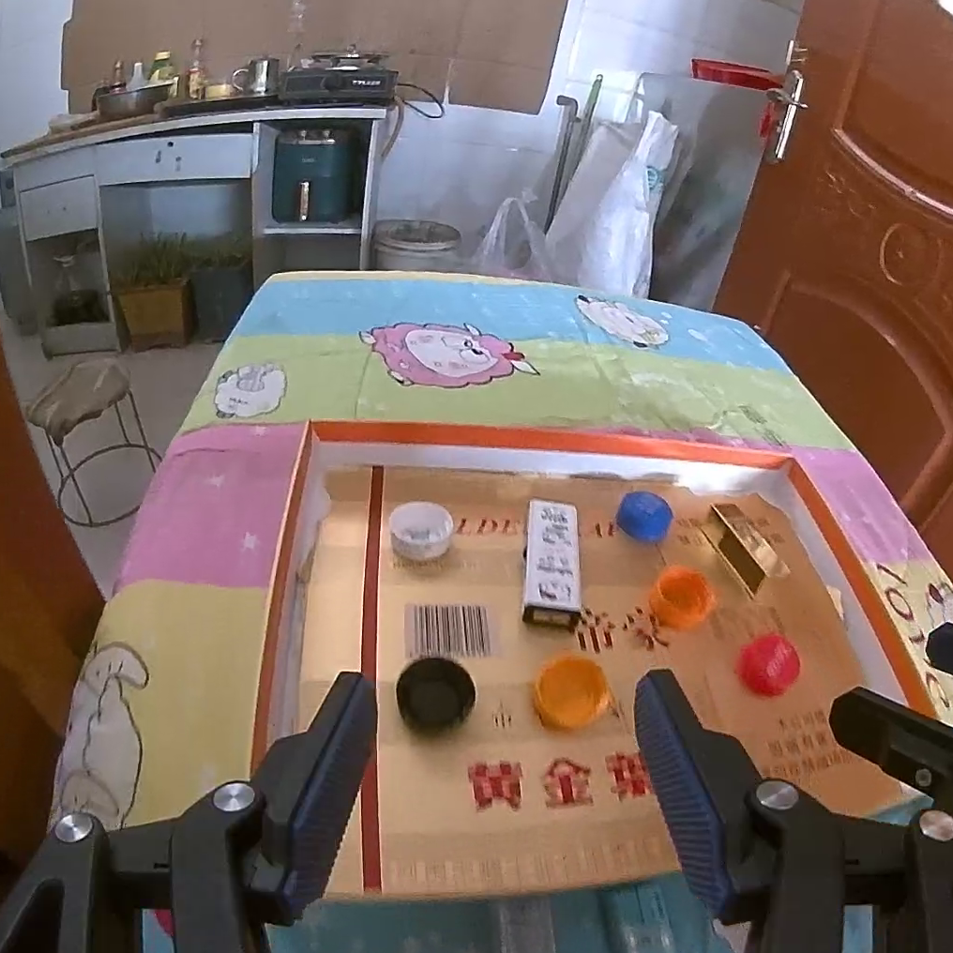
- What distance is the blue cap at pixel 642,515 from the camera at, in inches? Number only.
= 12
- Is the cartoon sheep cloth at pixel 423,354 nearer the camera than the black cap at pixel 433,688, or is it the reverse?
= black cap
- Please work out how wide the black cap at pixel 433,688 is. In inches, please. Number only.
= 1
